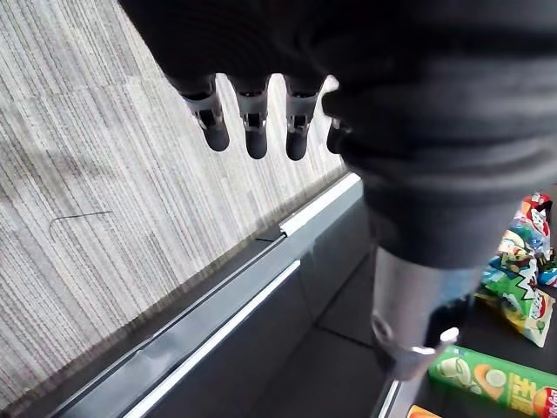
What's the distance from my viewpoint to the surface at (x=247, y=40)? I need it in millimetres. Looks like 71 millimetres.
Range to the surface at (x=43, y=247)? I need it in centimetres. I'd estimate 45.4 centimetres.
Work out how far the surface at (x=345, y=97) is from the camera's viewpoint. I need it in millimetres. 65 millimetres, roughly.
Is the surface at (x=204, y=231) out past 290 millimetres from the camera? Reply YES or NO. YES.
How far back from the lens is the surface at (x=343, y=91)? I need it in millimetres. Roughly 66 millimetres from the viewpoint.
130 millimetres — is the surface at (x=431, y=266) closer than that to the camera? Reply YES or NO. YES.
